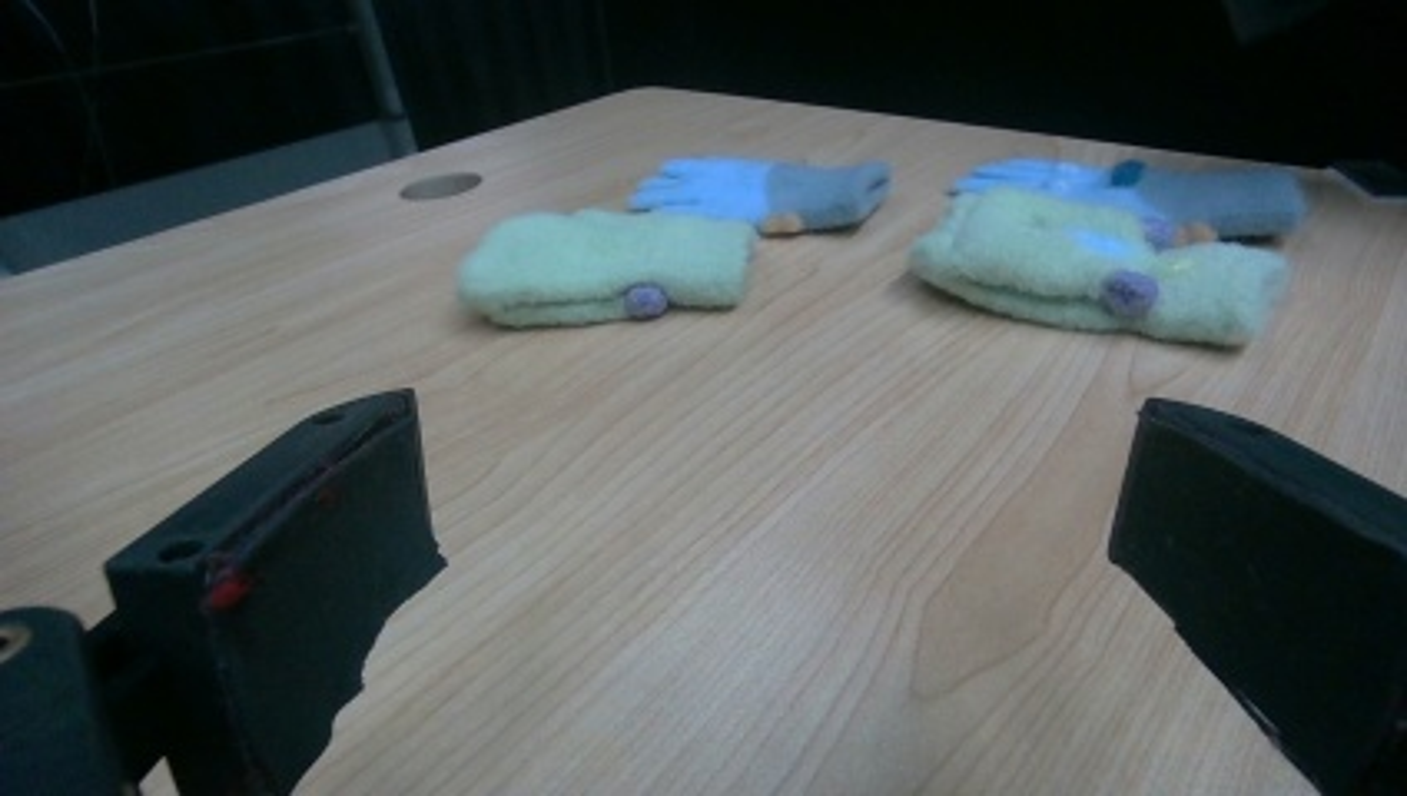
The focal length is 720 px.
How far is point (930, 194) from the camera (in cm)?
36.1
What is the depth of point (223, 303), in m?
0.324
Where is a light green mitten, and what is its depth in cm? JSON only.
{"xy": [592, 266], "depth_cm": 27.6}
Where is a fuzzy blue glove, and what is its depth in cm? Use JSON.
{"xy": [788, 197], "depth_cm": 33.9}
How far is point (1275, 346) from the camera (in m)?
0.227
